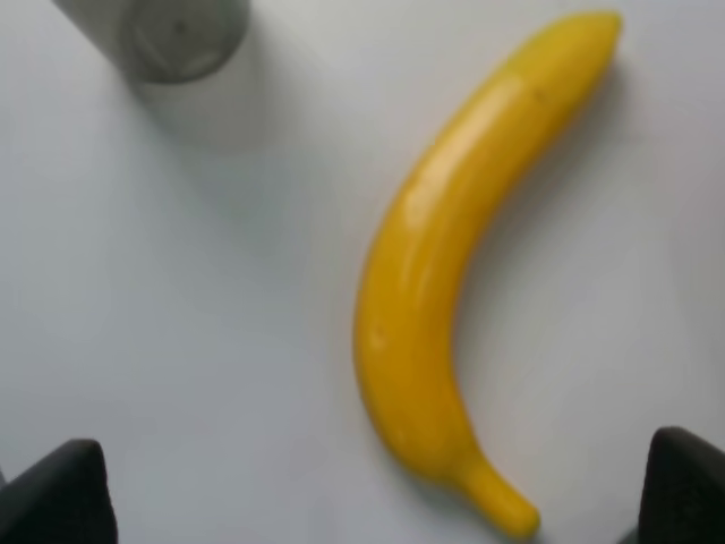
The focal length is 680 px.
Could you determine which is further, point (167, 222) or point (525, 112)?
point (167, 222)

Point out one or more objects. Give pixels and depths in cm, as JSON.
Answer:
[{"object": "banana", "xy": [436, 285], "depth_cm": 23.3}]

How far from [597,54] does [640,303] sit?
94 mm

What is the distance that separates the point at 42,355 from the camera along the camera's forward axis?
26.3 centimetres

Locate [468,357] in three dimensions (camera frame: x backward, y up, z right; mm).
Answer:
(-262, -31, 41)

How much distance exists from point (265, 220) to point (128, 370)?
0.077 m

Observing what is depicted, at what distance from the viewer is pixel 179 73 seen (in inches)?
10.51

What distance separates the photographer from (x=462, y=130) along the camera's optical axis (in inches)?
9.46

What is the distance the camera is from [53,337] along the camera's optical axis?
26.4 centimetres

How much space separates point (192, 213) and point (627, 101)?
17.7cm

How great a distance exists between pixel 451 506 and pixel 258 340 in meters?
0.096

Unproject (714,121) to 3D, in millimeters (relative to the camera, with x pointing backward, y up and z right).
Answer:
(-272, 61, 139)

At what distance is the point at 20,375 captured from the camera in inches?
10.30

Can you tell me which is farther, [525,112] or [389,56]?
[389,56]

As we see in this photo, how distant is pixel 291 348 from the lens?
0.263m

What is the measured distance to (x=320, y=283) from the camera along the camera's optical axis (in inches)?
10.47

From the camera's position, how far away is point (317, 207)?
0.270 metres

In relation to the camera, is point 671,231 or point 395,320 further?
point 671,231
